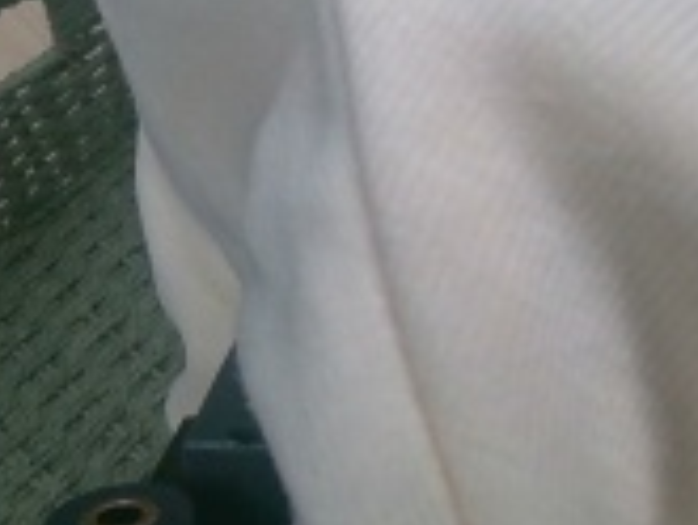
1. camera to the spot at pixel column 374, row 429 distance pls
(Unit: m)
0.060
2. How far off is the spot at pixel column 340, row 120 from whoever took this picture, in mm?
63
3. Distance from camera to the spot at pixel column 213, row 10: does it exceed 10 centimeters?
nope
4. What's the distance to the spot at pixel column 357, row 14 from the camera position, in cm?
6.2
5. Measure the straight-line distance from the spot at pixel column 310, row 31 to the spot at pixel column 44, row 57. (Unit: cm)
25.0
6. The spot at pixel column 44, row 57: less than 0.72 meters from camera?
yep
